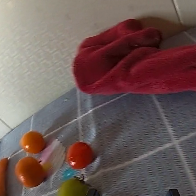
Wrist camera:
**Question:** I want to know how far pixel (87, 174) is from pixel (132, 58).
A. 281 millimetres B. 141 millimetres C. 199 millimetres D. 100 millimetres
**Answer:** B. 141 millimetres

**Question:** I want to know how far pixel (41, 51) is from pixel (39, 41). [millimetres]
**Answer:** 17 millimetres

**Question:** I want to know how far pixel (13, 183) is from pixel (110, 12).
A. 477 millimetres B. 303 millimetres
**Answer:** B. 303 millimetres

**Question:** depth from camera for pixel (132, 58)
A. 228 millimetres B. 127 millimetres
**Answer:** A. 228 millimetres

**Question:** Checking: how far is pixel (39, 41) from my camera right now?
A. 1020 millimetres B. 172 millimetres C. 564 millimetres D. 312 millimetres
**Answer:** D. 312 millimetres

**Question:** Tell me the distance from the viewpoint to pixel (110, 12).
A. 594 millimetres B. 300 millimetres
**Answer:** B. 300 millimetres

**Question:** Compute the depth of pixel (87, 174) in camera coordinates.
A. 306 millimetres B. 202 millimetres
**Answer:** B. 202 millimetres

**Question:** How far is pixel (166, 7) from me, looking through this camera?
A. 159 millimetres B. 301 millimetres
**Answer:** B. 301 millimetres

